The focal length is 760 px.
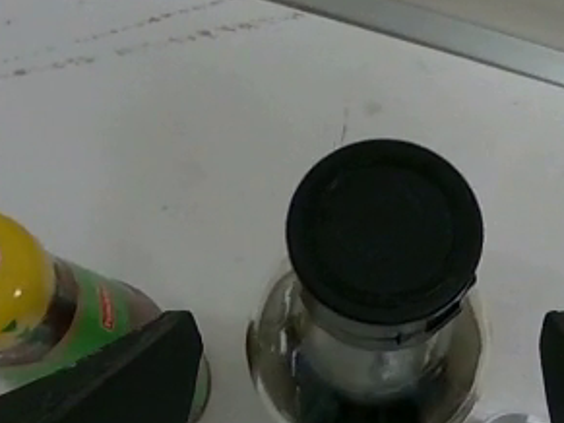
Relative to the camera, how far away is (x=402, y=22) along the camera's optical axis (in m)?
0.432

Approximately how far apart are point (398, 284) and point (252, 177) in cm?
28.6

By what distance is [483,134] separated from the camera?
394 millimetres

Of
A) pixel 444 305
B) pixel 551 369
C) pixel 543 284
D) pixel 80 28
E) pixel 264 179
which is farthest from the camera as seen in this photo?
pixel 80 28

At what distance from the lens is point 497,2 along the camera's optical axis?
414 mm

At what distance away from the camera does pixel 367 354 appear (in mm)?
133

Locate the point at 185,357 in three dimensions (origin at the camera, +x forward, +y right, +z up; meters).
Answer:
(0.147, -0.018, -0.028)

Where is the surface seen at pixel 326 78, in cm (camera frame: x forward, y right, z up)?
(41.3, 2.5, 7.1)

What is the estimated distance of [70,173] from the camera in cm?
40.3

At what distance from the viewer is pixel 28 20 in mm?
439

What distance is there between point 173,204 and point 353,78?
117 millimetres

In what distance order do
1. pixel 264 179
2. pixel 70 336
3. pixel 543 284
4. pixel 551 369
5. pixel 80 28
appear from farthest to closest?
pixel 80 28 → pixel 264 179 → pixel 543 284 → pixel 70 336 → pixel 551 369

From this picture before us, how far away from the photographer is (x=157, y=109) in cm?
41.3

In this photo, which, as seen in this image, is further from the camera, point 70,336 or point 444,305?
point 70,336

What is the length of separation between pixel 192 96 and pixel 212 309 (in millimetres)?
117

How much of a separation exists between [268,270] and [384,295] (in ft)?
0.875

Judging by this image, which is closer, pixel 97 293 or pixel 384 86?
pixel 97 293

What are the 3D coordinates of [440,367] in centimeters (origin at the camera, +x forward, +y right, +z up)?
(18.0, 3.9, -3.8)

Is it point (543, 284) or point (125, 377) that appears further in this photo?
point (543, 284)

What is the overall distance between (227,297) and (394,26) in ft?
0.597

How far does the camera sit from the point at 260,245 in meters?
0.382

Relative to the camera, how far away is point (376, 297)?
111 mm

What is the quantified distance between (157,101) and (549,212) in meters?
0.213
